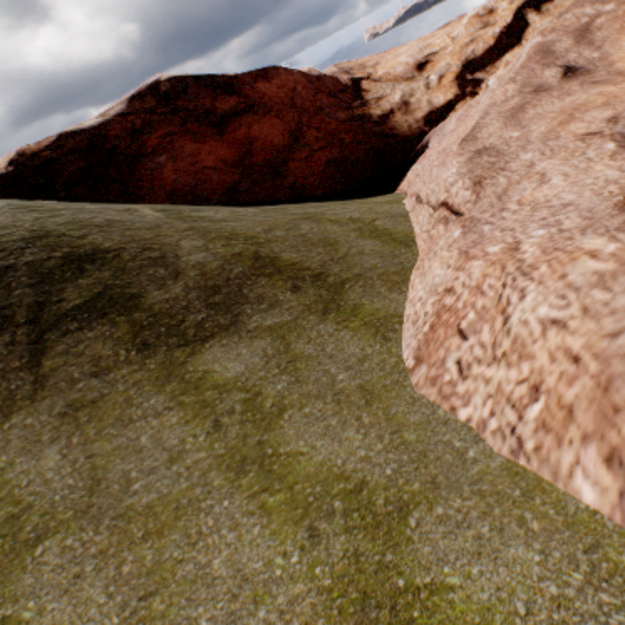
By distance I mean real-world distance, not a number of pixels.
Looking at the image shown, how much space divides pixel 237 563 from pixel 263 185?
71.8ft

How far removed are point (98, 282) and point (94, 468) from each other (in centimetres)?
530

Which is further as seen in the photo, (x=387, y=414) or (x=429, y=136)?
(x=429, y=136)

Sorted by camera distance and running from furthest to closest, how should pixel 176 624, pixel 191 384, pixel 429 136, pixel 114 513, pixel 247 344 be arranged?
pixel 429 136, pixel 247 344, pixel 191 384, pixel 114 513, pixel 176 624

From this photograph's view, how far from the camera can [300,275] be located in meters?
12.6

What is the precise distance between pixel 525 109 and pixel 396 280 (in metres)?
8.07

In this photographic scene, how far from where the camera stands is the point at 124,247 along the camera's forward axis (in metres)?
13.9

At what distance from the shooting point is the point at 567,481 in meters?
5.35

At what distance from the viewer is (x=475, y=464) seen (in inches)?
248

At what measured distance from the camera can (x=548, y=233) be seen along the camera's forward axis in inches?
315

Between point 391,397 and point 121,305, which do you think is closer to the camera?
point 391,397

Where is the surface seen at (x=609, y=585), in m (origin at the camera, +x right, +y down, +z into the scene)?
(2.33, 2.11, 4.28)

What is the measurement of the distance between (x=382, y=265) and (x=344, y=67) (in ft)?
138

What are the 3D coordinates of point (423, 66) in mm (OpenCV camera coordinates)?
(8781, -19707, 39620)

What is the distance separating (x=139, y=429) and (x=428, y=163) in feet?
59.8

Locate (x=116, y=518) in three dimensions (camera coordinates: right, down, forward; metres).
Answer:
(-2.28, 2.40, 7.47)

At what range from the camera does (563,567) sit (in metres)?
4.61

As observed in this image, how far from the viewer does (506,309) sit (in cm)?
740

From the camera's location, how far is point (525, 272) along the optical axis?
746cm

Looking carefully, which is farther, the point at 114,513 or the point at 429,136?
the point at 429,136

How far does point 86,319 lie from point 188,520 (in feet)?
19.6

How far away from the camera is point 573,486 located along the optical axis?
17.3 ft

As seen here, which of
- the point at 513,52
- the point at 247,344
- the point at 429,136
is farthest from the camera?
the point at 513,52
